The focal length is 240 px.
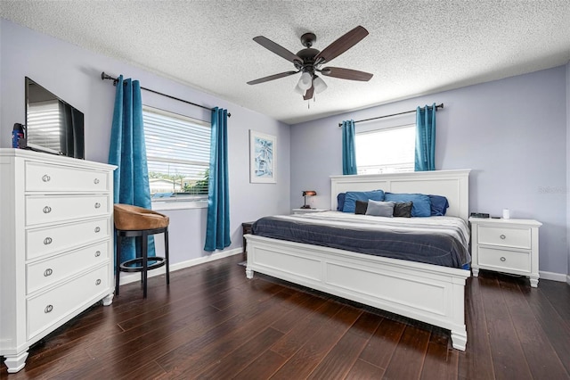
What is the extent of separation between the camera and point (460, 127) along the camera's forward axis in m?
3.57

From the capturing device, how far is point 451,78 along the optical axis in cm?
329

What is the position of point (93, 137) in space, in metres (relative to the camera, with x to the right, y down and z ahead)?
(-2.11, -0.58, 2.66)

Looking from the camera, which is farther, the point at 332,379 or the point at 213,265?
the point at 213,265

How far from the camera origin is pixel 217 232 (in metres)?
3.79

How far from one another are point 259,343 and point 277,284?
112 centimetres

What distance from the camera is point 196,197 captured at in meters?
3.72

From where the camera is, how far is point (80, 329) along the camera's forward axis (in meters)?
1.88

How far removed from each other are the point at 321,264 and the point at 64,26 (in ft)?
10.9

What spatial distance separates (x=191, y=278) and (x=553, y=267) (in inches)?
176

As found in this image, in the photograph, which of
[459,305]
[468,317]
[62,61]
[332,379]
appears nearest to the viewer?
[332,379]

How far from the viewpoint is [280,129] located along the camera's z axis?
5.31 metres

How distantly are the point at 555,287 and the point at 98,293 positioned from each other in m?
4.72

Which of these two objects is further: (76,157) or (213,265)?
(213,265)

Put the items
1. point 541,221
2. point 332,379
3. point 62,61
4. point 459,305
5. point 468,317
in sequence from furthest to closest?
point 541,221
point 62,61
point 468,317
point 459,305
point 332,379

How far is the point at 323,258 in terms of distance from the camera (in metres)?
2.41

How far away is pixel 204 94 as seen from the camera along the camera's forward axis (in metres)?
3.75

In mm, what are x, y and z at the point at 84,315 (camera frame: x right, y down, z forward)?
(-1758, 1095, 2104)

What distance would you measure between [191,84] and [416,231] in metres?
3.41

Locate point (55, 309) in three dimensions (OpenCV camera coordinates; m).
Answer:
(-1.65, 0.85, 1.72)

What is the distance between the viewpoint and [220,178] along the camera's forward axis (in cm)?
378

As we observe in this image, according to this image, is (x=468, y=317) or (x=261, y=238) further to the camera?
(x=261, y=238)

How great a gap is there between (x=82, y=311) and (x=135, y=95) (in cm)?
232
